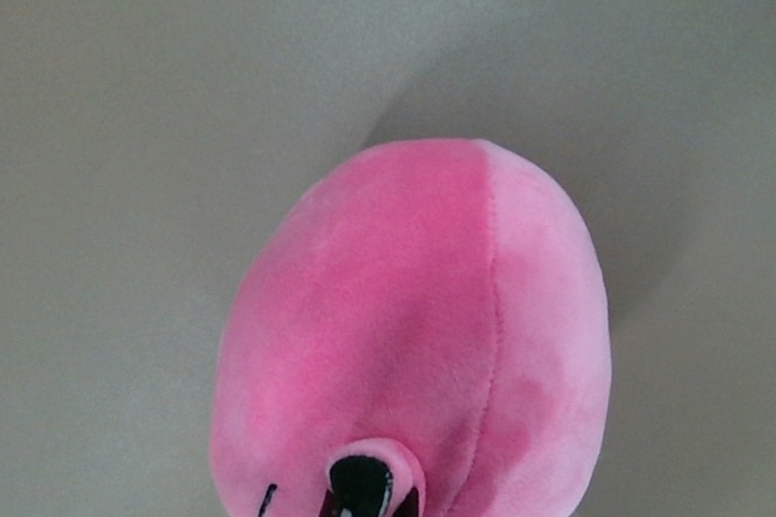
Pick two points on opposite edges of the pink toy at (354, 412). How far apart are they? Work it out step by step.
Real size ≈ 14.9 cm
Edges: (223, 501), (594, 250)
Size in pixels = sqrt((594 - 223)^2 + (501 - 250)^2) = 448 px
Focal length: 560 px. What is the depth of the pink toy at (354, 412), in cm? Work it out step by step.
Depth = focal length * real size / size in pixels = 560 * 14.9 / 448 = 18.6 cm
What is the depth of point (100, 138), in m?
0.269
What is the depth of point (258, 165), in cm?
27.0
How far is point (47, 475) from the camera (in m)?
0.354
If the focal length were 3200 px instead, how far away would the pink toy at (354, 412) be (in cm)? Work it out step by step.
Depth = focal length * real size / size in pixels = 3200 * 14.9 / 448 = 106.4 cm
